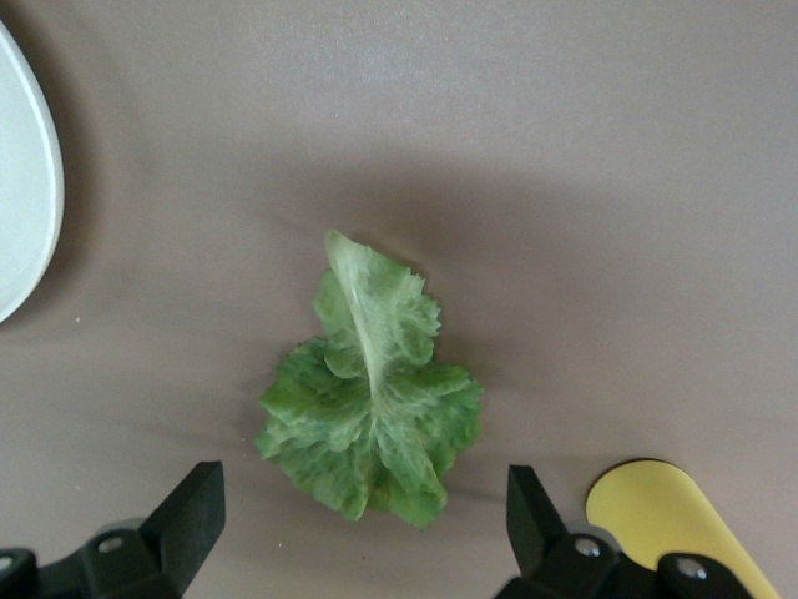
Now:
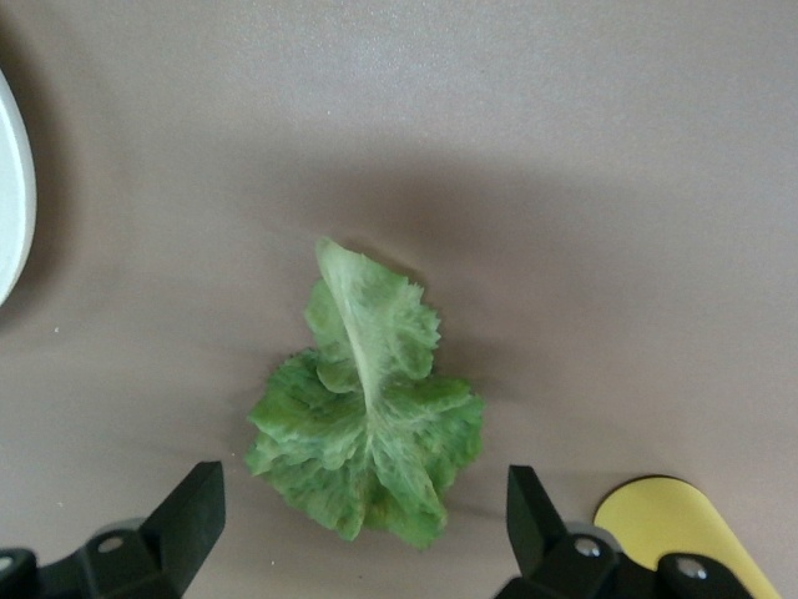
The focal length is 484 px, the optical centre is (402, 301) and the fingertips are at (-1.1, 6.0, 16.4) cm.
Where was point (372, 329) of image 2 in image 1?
[377, 317]
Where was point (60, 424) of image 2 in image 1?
[76, 413]
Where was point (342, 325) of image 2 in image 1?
[349, 313]
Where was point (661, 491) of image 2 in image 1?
[650, 473]
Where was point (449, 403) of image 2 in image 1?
[448, 388]
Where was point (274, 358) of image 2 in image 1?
[284, 347]
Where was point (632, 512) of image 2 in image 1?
[623, 493]
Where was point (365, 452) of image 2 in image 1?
[370, 435]
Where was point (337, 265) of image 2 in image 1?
[345, 255]
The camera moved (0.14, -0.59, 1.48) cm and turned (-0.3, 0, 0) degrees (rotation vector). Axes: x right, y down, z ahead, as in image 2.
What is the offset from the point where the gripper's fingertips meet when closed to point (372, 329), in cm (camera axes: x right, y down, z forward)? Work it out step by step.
Same point in image 1: (377, 317)
Lens distortion: small
With the camera's turn undone = (377, 317) rotated by (0.3, 0, 0) degrees = (377, 314)
Disparity in y = 314 - 329 = -15 px
Pixels from centre = 314 - 301 = 13 px
Depth = (focal length · move down - pixels from centre · move ahead) / disparity = (484 · (-0.59) - 13 · 1.48) / (-15) = (-285.56 - 19.24) / (-15) = -304.8 / (-15) = 20.3 cm
Right of the camera = (x - centre x) · depth / focal length = (372 - 402) · 20.3 / 484 = -1.3 cm
Down from the camera = (y - centre y) · depth / focal length = (329 - 301) · 20.3 / 484 = 1.2 cm
From the fingertips = (right, down, depth) - fingertips = (-1.3, 1.2, 20.3) - (-1.1, 6.0, 16.4) = (-0.2, -4.8, 3.9) cm
Is that point where the fingertips would close? no
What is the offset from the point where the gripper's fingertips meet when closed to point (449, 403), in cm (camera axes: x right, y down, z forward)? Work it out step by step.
Same point in image 1: (448, 388)
Lens distortion: small
With the camera's turn undone = (448, 388) rotated by (0.3, 0, 0) degrees = (448, 385)
Disparity in y = 385 - 403 = -18 px
Pixels from centre = 385 - 301 = 84 px
Depth = (focal length · move down - pixels from centre · move ahead) / disparity = (484 · (-0.59) - 84 · 1.48) / (-18) = (-285.56 - 124.32) / (-18) = -409.88 / (-18) = 22.8 cm
Right of the camera = (x - centre x) · depth / focal length = (449 - 402) · 22.8 / 484 = 2.2 cm
Down from the camera = (y - centre y) · depth / focal length = (403 - 301) · 22.8 / 484 = 4.8 cm
From the fingertips = (right, down, depth) - fingertips = (2.2, 4.8, 22.8) - (-1.1, 6.0, 16.4) = (3.3, -1.2, 6.4) cm
Is that point where the fingertips would close? no
